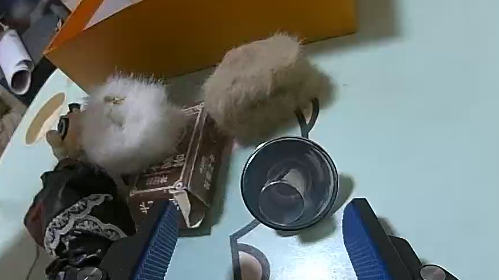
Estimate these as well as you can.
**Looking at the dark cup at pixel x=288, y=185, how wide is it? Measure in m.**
0.035 m

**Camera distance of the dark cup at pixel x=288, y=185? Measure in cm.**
12.7 cm

